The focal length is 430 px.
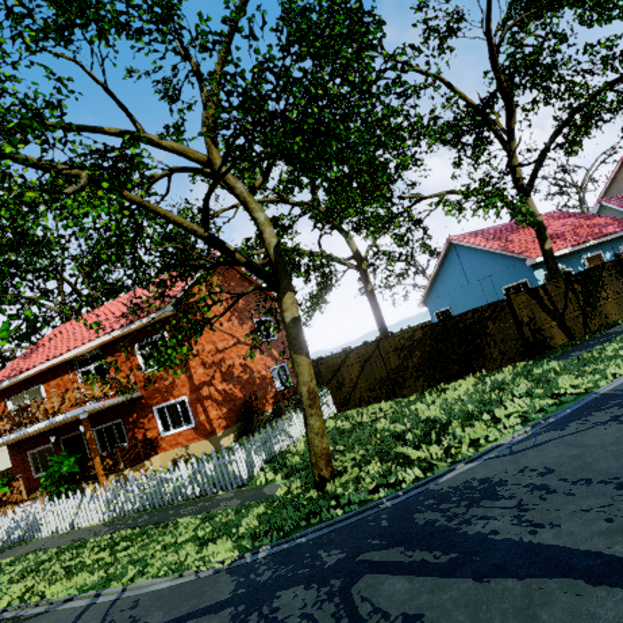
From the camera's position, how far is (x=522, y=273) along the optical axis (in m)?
23.0

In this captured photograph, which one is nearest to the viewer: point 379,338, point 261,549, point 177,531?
point 261,549

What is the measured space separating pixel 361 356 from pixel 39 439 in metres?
17.7

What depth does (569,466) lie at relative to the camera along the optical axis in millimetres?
6312

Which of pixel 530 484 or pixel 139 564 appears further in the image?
pixel 139 564

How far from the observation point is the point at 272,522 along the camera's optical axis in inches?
343

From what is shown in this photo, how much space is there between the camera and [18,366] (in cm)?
2432

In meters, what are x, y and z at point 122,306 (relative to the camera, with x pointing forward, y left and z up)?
(24.01, 10.04, 0.28)

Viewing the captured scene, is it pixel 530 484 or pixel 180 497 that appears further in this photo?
pixel 180 497

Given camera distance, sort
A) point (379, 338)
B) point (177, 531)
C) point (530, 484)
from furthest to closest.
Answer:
point (379, 338) → point (177, 531) → point (530, 484)

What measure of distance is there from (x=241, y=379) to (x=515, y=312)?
13.7m

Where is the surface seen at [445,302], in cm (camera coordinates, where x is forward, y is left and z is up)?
(2954, -941, 65)

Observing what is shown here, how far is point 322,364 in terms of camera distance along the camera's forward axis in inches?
732

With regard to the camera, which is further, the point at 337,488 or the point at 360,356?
the point at 360,356

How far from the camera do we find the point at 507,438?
332 inches

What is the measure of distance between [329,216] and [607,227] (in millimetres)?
18337

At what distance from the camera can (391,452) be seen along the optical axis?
10.1m

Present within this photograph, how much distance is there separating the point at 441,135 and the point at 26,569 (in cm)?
2161

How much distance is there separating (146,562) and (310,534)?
3753mm

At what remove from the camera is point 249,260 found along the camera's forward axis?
10.2 m

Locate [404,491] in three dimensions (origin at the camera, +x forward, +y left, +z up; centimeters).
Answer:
(774, -171, -326)

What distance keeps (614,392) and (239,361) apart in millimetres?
17450

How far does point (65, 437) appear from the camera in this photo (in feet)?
74.5
